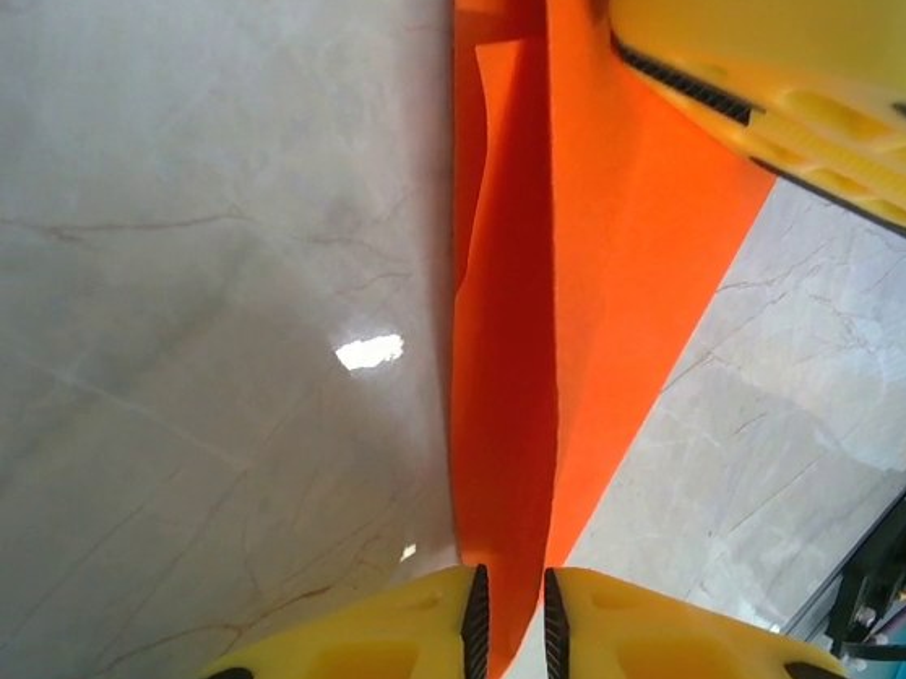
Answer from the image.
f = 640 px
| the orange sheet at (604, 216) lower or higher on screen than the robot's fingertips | Higher. |
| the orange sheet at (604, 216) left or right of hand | Right. |
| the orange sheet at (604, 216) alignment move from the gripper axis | Right 1 cm / up 5 cm. |
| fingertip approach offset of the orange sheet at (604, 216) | 3 cm. |
